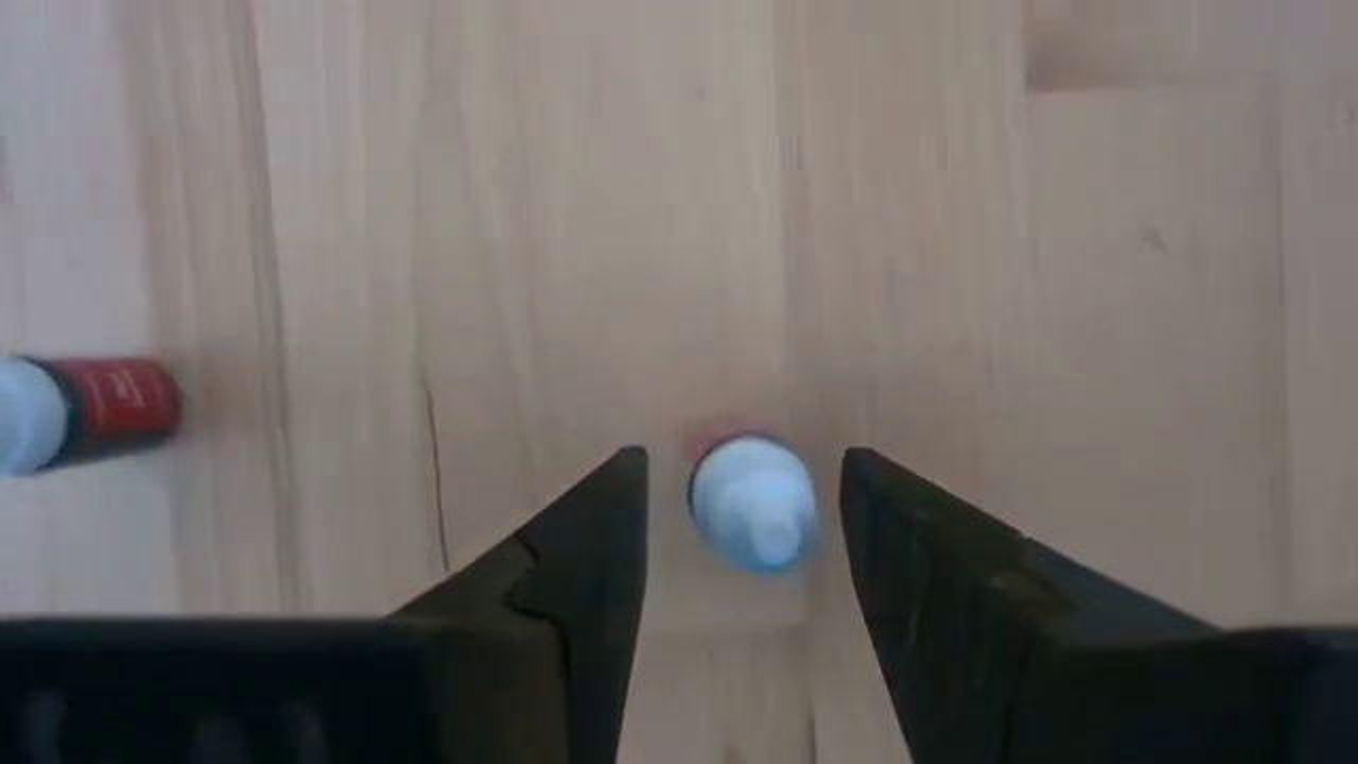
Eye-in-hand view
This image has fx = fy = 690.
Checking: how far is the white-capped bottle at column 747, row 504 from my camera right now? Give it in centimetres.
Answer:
10.2cm.
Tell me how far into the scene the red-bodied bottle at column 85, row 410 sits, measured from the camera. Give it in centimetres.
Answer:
10.3cm.
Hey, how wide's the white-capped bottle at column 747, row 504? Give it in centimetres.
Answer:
2.0cm.
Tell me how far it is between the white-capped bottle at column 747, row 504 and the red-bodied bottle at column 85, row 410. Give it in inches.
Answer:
4.0in.
